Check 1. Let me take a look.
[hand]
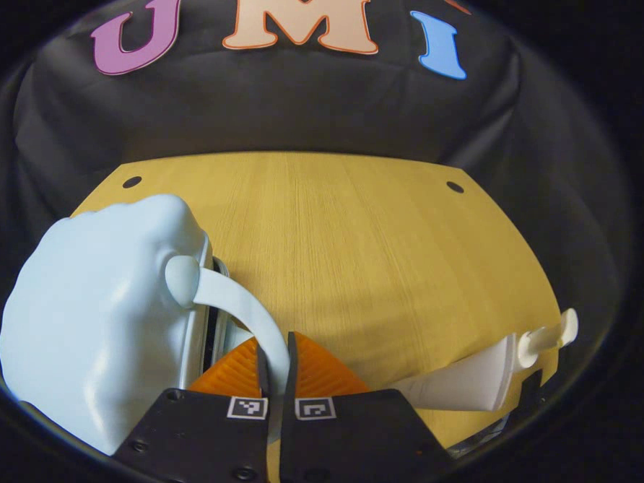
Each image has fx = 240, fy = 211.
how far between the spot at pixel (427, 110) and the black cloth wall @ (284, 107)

Close to 38.3 cm.

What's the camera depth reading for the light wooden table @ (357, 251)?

Somewhere near 35.1 cm.

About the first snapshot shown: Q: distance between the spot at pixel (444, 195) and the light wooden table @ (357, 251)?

About 33.5 cm apart.

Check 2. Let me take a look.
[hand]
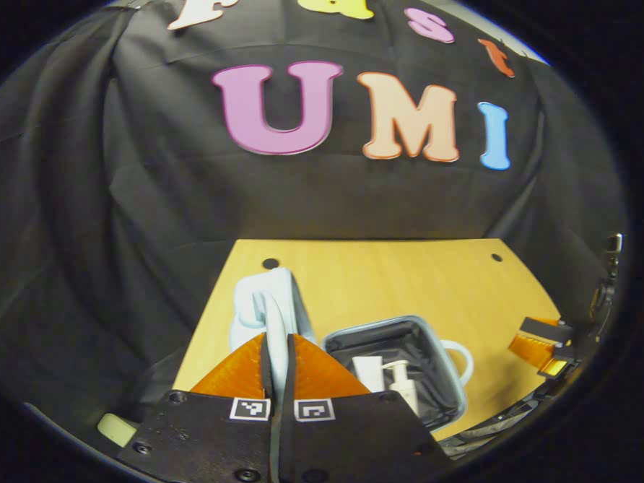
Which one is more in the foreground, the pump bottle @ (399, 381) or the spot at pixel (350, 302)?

The pump bottle @ (399, 381).

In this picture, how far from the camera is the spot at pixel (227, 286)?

About 56.8 cm from the camera.

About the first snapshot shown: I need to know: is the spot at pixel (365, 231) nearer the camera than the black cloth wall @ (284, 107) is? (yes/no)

yes

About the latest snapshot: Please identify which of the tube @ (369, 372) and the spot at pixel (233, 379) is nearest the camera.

The spot at pixel (233, 379) is nearer the lens.

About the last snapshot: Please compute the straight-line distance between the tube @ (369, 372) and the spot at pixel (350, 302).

Just about 22.3 cm.

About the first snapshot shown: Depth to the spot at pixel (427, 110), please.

It's about 48.8 cm away.

